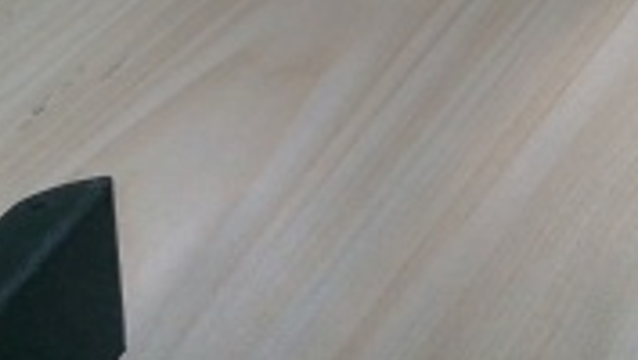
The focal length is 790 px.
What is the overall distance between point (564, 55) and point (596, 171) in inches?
1.24

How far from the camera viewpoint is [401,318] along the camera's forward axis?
0.482 ft

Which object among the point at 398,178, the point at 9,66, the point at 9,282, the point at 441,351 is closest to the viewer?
the point at 9,282

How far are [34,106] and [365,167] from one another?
82 millimetres

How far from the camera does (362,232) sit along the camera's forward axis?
158 millimetres

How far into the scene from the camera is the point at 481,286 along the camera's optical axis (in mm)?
149

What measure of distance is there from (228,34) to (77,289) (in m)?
0.12

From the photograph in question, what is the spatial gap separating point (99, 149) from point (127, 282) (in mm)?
35

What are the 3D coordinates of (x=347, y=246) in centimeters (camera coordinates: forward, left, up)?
(15.7, -0.6, -1.3)

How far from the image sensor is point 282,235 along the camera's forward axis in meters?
0.16

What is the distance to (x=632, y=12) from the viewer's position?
181mm

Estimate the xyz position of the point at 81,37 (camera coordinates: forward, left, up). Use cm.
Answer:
(19.7, 6.0, 3.6)

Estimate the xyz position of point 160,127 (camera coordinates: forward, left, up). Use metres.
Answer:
(0.179, 0.036, 0.012)

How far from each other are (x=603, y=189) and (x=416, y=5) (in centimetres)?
6.5

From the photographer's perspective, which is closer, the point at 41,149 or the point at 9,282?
the point at 9,282

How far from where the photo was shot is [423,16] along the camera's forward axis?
7.39 inches

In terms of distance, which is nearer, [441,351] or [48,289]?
[48,289]

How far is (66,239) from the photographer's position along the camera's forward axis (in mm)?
85

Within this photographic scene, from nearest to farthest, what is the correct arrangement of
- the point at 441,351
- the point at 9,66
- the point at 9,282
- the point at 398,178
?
the point at 9,282
the point at 441,351
the point at 398,178
the point at 9,66

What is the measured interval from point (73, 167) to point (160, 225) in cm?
2.7

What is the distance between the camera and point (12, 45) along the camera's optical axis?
199mm

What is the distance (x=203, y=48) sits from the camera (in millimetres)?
190

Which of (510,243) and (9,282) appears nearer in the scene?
(9,282)
